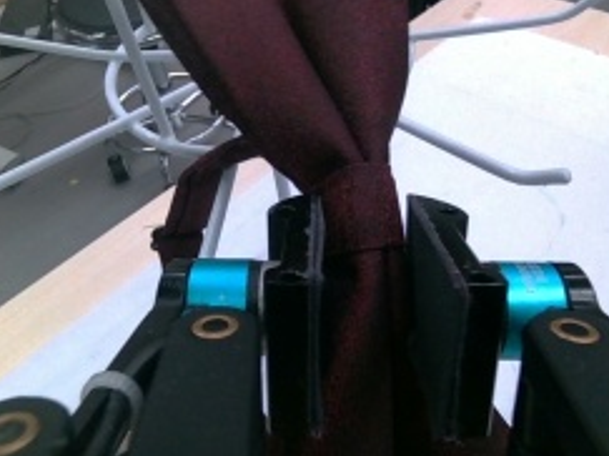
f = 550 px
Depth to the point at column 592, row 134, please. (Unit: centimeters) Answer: ~43.0 cm
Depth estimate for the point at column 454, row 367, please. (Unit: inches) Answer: ~3.1 in
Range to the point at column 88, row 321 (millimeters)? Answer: ~363 mm
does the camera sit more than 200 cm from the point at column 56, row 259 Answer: No
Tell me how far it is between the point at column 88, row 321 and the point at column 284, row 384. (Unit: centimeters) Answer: ~31.6 cm
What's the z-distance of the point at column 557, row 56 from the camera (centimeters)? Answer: ~50.2 cm
